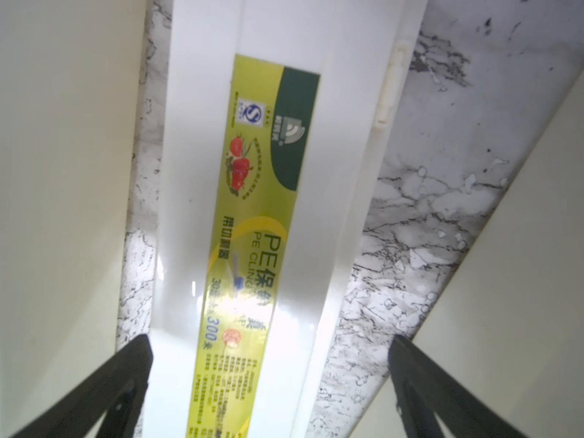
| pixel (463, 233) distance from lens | 15 centimeters. |
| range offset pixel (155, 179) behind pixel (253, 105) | 4 centimeters. |
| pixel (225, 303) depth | 9 centimeters. |
